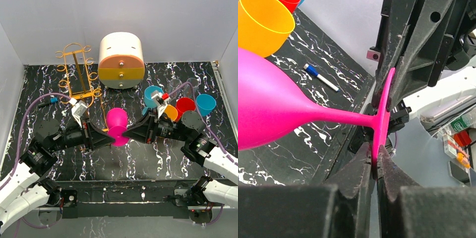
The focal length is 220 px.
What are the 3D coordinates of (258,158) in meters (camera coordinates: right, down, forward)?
(-0.174, 0.071, 0.395)

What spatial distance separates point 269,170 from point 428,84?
12.63 inches

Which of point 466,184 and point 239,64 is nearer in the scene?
point 239,64

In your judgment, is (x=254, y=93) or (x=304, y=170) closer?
(x=254, y=93)

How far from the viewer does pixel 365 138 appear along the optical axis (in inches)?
22.56

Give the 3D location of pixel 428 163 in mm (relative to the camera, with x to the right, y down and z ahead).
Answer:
(256, 159, 737)

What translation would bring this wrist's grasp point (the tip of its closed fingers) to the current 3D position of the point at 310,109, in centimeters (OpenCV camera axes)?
(-4.3, -2.6, 0.2)

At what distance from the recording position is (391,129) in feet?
1.679

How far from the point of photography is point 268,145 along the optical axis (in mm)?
418

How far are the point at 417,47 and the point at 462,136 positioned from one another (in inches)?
135.38

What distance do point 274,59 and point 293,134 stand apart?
0.651ft

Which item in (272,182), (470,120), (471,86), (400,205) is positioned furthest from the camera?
(470,120)

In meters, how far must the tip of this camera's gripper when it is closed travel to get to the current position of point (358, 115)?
0.024

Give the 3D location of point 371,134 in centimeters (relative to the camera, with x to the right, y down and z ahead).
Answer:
(4.1, 4.1, 58.7)

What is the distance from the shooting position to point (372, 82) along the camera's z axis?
29.82 inches

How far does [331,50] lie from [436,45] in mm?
554

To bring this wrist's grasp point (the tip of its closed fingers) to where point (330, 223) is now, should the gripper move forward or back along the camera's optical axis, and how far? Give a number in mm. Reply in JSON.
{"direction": "back", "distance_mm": 116}

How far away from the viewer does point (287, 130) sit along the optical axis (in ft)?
0.510

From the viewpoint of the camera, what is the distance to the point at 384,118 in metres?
0.141

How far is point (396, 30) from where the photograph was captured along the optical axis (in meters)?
0.160

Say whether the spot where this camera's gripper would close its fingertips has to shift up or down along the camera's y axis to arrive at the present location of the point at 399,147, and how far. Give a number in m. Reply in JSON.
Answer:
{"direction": "down", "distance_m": 0.070}

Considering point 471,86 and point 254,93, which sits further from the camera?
point 471,86

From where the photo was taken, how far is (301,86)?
0.542 m

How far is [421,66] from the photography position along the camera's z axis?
0.180 m

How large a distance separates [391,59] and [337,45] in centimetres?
62.0

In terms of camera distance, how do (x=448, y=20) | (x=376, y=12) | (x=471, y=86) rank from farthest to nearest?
(x=376, y=12) > (x=471, y=86) > (x=448, y=20)

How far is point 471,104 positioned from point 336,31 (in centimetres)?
53.6
